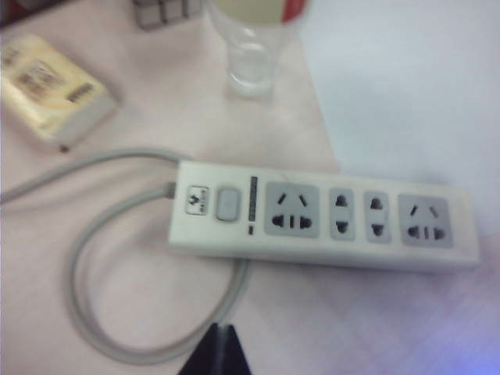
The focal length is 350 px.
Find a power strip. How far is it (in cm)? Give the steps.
Location: (324, 218)
Opposite edges: (173, 206), (477, 235)
Size in pixels = √((477 - 173)² + (235 - 206)²) = 305 px
True size ≈ 19.5 cm
Distance = focal length · true size / size in pixels = 350 · 19.5 / 305 = 22.4 cm
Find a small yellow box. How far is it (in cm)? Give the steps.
Location: (53, 88)
Opposite edges: (23, 124), (71, 60)
Size in pixels = √((71 - 23)² + (124 - 60)²) = 80 px
True size ≈ 5.6 cm
Distance = focal length · true size / size in pixels = 350 · 5.6 / 80 = 24.5 cm
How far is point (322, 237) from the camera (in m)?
0.217
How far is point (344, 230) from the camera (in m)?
0.221
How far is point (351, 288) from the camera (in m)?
0.248
